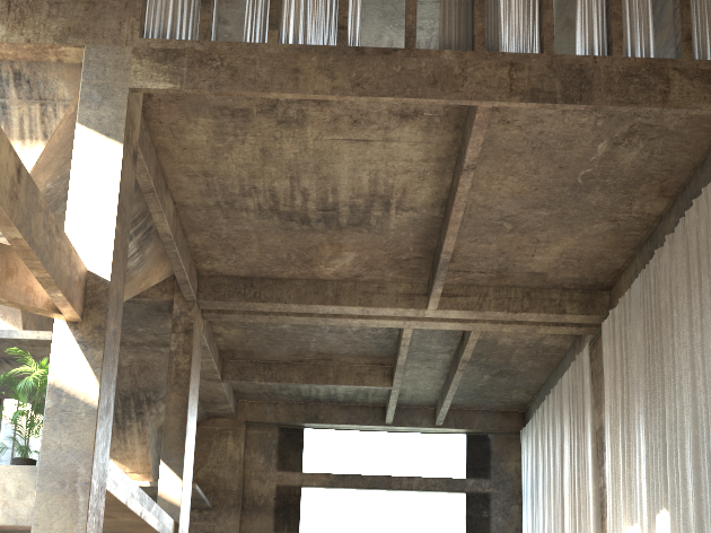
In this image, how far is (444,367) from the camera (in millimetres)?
24744

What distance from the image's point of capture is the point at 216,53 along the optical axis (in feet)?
43.0

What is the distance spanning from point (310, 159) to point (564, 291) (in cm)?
677

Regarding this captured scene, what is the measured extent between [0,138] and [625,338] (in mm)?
12117

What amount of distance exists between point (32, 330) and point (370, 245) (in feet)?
20.8

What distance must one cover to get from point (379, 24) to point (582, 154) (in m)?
6.03

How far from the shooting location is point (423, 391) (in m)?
26.7

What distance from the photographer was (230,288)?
1970 centimetres

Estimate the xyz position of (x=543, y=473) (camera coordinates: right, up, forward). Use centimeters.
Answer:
(466, -509, 2414)

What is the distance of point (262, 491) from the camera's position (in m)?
27.5

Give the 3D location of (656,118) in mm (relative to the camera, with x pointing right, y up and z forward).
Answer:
(4121, 1989, 14186)

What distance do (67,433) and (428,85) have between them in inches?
242

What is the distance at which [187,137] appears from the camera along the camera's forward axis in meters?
15.0

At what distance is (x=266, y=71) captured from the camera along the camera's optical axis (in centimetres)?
1300

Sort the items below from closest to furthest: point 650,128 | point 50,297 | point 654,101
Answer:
point 50,297, point 654,101, point 650,128

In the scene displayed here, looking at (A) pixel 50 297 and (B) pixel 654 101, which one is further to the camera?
(B) pixel 654 101

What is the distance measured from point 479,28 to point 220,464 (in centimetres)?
1736

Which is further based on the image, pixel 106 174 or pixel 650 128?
pixel 650 128

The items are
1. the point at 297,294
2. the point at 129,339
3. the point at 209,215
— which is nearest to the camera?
the point at 209,215

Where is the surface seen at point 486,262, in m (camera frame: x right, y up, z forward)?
(2.45, 0.05, 18.79)

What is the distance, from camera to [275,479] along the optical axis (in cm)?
2764

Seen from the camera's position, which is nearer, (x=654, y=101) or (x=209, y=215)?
(x=654, y=101)

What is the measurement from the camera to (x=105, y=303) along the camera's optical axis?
1175 cm
